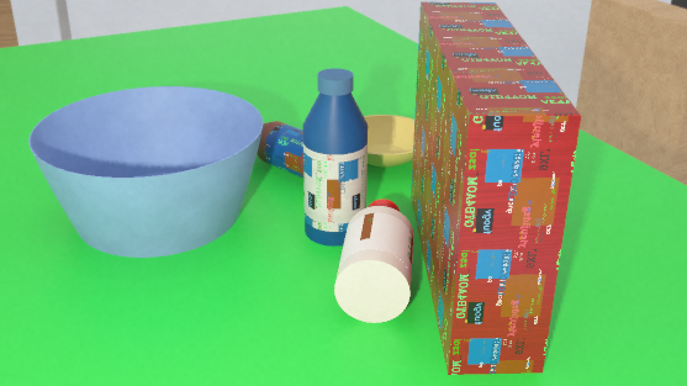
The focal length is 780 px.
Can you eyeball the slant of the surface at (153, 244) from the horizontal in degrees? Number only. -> 72
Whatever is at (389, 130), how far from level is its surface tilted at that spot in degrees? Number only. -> 44
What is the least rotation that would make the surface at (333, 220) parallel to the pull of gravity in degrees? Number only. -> 0
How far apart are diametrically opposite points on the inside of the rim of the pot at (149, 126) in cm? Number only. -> 19.7
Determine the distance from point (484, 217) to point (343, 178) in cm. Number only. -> 19.8
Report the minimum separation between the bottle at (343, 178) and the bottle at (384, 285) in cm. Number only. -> 0.5
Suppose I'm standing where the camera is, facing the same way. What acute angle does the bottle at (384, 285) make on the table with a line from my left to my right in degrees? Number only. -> 83
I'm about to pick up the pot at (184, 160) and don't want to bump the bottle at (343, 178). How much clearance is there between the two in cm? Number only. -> 4.0
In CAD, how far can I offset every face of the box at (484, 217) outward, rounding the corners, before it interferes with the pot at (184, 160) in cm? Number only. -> 14.0
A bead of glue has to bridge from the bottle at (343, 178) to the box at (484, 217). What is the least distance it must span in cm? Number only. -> 4.8
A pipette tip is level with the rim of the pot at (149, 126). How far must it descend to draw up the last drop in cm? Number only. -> 8.4
